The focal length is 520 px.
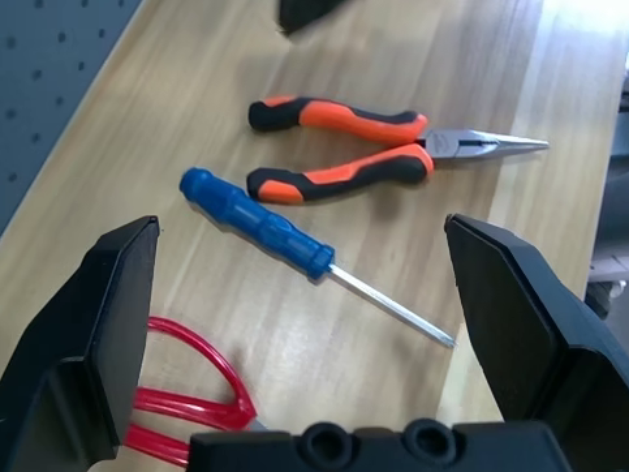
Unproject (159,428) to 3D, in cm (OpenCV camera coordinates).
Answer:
(-7.4, 9.1, 24.3)

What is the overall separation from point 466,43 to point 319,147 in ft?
0.379

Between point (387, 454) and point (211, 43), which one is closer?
point (387, 454)

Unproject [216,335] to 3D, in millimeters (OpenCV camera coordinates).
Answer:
(-49, 50, 257)

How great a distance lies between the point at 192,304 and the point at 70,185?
0.099 metres

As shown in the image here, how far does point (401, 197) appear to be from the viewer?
28.3 centimetres

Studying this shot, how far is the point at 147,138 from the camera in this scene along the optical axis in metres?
0.291

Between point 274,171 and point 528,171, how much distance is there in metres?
0.141

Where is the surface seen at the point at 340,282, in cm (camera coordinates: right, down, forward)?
(1.3, 2.4, 26.7)

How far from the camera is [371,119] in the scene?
283mm

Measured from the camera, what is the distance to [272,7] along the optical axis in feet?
1.058

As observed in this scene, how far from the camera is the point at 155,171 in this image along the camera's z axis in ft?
0.934

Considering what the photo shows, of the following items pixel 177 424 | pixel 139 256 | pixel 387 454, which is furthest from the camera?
pixel 177 424

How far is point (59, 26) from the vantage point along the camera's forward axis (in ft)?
0.835

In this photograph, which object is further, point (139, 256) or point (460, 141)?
point (460, 141)

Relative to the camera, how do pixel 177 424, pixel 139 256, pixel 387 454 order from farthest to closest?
pixel 177 424 → pixel 139 256 → pixel 387 454

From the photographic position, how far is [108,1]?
286 millimetres

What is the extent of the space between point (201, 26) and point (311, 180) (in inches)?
5.17

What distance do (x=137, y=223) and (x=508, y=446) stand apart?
0.088 metres

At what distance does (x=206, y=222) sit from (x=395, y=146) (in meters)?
0.112

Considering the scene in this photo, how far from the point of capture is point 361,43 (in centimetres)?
31.4

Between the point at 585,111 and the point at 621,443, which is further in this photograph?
the point at 585,111

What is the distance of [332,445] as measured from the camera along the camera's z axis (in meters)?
0.064
